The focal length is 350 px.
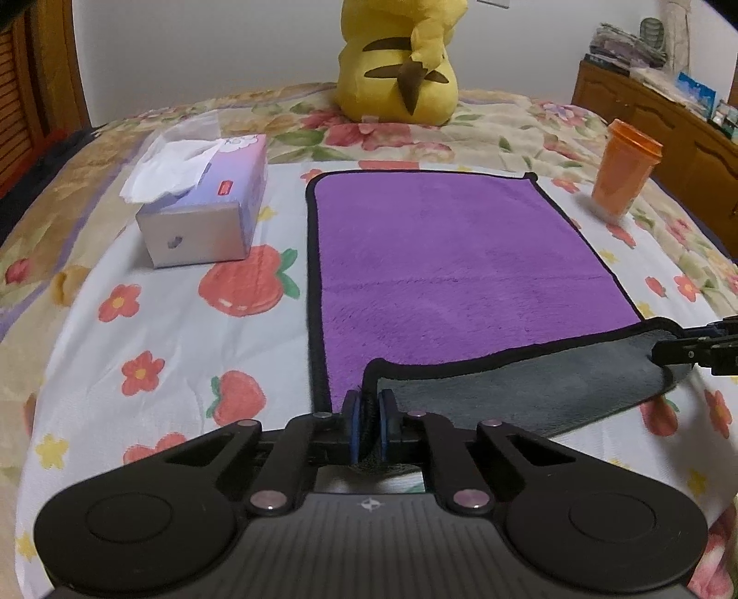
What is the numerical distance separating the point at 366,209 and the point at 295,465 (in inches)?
11.17

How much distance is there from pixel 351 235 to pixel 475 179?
0.663ft

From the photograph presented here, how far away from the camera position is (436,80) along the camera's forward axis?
0.504 meters

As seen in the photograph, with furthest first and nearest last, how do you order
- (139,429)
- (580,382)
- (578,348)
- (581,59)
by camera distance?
1. (581,59)
2. (578,348)
3. (580,382)
4. (139,429)

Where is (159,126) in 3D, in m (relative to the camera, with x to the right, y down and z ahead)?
(-0.449, -0.403, 0.532)

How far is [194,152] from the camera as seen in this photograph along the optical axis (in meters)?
0.263

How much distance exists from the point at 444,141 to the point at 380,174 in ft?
0.797

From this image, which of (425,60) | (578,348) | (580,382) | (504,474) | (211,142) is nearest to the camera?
(504,474)

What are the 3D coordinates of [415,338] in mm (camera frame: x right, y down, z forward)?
(27, 13, 222)

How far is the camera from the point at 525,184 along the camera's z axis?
1.309ft

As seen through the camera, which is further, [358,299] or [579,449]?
[358,299]

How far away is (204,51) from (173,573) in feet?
5.728

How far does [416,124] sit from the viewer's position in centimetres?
55.6

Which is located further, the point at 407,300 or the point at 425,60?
the point at 425,60

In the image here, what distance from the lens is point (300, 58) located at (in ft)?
3.885

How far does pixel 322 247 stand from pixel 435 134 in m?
0.409

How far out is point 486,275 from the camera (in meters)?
0.268

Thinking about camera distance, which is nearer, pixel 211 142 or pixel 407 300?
pixel 407 300

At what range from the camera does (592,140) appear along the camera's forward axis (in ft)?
2.341

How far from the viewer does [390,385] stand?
7.25 inches

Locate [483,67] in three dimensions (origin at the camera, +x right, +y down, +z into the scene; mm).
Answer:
(549, -1252, 1310)

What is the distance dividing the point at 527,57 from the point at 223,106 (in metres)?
1.554

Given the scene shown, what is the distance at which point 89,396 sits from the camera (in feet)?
0.551
